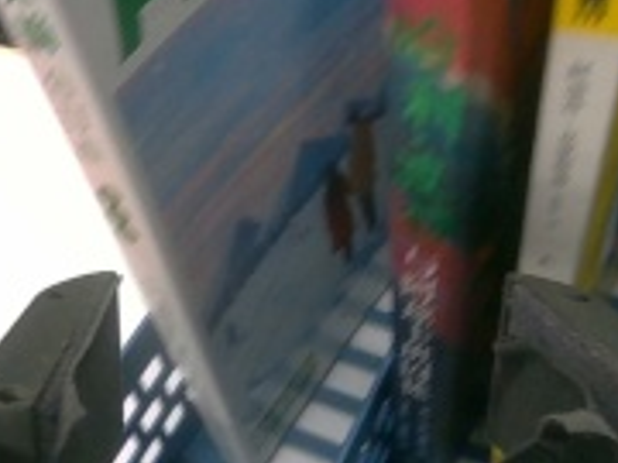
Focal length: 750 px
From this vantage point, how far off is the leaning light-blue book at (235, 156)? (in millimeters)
224

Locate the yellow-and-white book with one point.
(612, 53)

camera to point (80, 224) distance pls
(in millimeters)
410

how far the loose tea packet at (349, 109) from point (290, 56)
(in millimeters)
No loose tea packet in view.

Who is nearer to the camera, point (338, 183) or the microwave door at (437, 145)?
Microwave door not visible.

